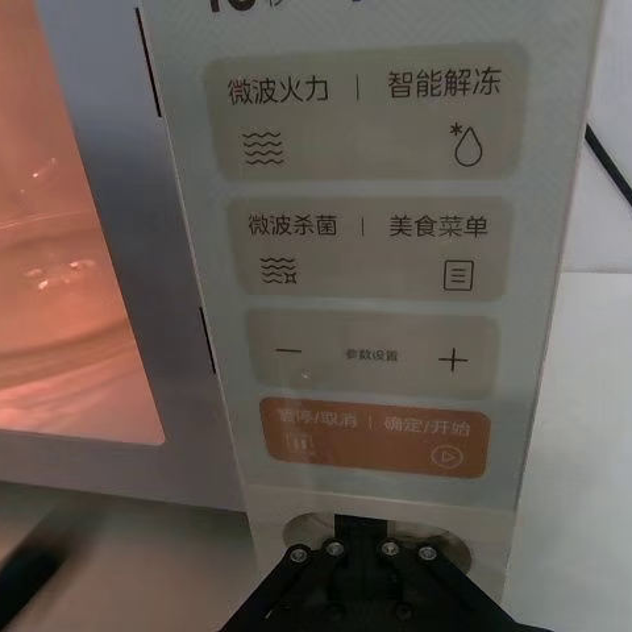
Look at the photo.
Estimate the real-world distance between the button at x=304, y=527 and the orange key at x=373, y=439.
0.04 metres
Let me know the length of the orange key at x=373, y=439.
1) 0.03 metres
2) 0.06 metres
2
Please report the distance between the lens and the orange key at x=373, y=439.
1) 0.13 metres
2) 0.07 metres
1
